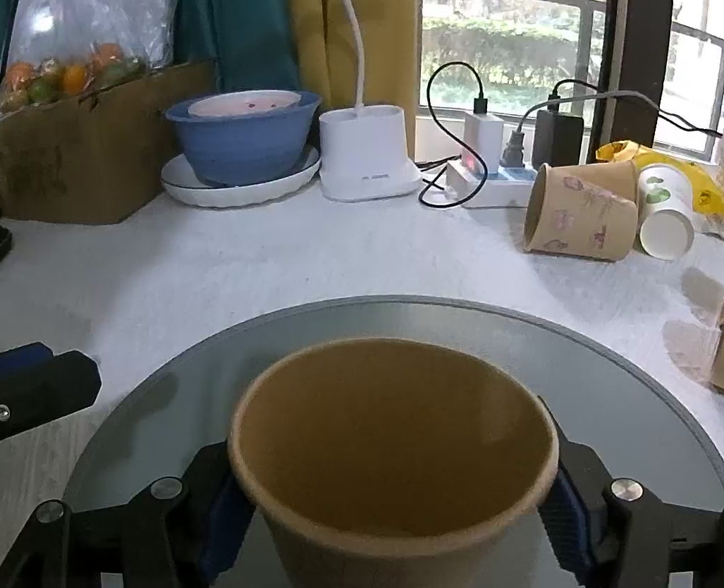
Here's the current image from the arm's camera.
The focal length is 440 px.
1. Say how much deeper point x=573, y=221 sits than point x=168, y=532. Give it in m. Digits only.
0.229
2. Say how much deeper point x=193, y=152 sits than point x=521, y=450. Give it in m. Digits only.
0.296
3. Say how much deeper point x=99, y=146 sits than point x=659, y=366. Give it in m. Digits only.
0.115
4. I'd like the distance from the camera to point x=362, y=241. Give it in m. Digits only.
0.352
